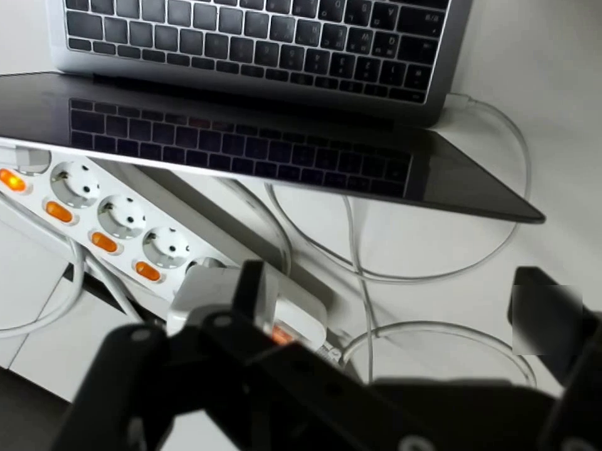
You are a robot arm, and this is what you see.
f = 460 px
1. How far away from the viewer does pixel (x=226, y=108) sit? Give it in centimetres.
34.3 cm
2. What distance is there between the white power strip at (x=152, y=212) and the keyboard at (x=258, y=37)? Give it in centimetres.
16.1 cm
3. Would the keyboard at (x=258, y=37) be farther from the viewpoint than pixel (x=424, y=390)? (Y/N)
Y
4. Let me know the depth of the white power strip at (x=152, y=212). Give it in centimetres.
37.6 cm
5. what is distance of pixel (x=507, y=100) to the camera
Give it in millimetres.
354 mm
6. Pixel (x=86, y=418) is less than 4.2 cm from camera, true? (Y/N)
N
